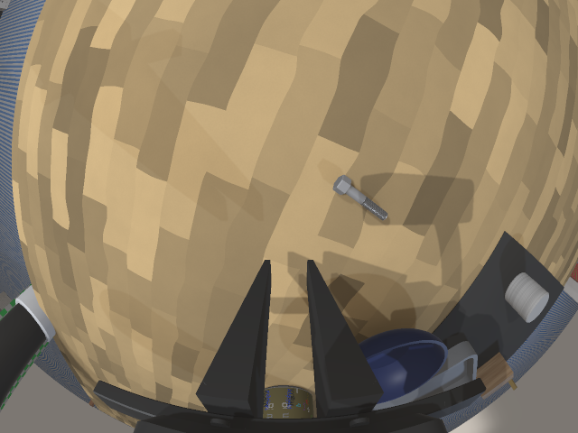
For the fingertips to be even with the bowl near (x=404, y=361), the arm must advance 1.4 centimeters.
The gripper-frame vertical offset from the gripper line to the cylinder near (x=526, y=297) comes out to 5.3 centimeters down.
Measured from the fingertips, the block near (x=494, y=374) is 39.1 centimeters away.
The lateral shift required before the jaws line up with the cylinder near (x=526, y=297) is 24.0 centimeters to the right.
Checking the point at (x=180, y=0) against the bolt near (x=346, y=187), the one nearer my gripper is the bolt near (x=346, y=187).
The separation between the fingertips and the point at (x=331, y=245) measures 3.7 centimeters.
